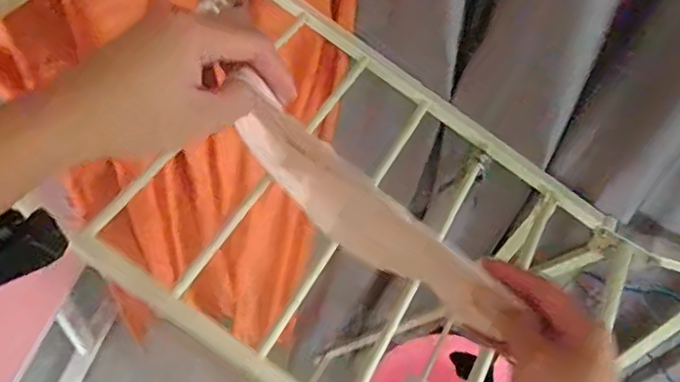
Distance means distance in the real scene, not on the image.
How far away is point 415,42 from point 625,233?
38.8cm

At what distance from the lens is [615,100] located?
0.678 meters

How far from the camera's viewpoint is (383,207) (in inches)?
18.51

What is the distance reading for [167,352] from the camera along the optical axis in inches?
61.01

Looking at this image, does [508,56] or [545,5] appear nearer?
[545,5]

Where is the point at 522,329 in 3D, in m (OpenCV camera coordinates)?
(0.134, 0.102, 0.430)

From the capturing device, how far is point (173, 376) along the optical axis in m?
1.527

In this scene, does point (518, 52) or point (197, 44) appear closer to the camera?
point (197, 44)

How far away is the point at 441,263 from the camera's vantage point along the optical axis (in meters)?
0.466

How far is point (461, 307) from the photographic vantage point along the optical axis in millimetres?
465

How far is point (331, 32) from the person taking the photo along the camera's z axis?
31.94 inches

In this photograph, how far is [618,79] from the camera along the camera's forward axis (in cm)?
66.8

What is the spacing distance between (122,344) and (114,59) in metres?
1.393

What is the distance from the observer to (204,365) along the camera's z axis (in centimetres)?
152.9

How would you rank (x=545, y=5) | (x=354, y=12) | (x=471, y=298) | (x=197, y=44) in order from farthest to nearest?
(x=354, y=12) → (x=545, y=5) → (x=471, y=298) → (x=197, y=44)

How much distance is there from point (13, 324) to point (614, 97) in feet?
3.240

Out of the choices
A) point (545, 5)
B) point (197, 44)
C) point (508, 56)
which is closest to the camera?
point (197, 44)

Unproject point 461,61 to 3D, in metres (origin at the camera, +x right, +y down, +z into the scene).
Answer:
(0.153, -0.165, 0.742)

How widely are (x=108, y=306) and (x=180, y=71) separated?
4.545 feet

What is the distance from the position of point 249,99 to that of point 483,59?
0.441 meters

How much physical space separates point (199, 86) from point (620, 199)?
2.064ft

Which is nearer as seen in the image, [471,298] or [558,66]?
[471,298]

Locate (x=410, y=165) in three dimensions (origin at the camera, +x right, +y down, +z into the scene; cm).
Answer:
(10.6, -3.9, 88.4)
